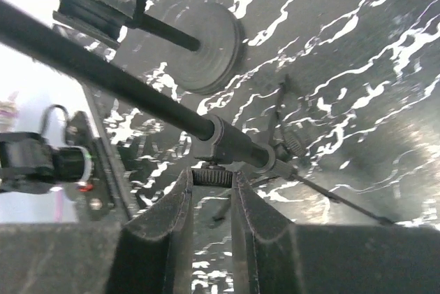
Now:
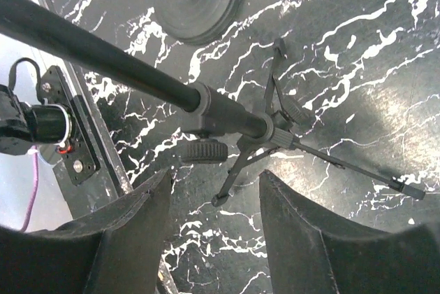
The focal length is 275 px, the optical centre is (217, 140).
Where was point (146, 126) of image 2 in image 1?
[157, 168]
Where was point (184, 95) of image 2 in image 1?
moved
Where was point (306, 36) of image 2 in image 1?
[301, 87]
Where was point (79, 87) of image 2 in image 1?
[101, 130]
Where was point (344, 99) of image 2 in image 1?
[338, 146]
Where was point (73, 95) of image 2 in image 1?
[95, 138]
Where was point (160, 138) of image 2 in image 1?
[171, 180]
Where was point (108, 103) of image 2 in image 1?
[125, 146]
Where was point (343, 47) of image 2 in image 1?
[335, 99]
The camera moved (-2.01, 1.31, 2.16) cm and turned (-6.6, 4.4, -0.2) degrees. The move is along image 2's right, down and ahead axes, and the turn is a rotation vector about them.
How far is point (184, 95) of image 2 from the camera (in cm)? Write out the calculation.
Same point in image 1: it moved, so can't triangulate
Estimated depth ≈ 11.5 cm
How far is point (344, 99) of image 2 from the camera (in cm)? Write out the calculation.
Same point in image 1: (338, 146)
Lens distortion: small
Without the rotation = (338, 146) rotated by (6.6, -4.4, 0.2) degrees = (314, 115)
Disparity in x = 314 - 344 = -30 px
Pixels from centre = 314 - 217 = 97 px
Depth = (focal length * move right - pixels from centre * move ahead) / disparity = (275 * (-2.01) - 97 * 2.16) / (-30) = (-552.75 - 209.52) / (-30) = -762.27 / (-30) = 25.4 cm
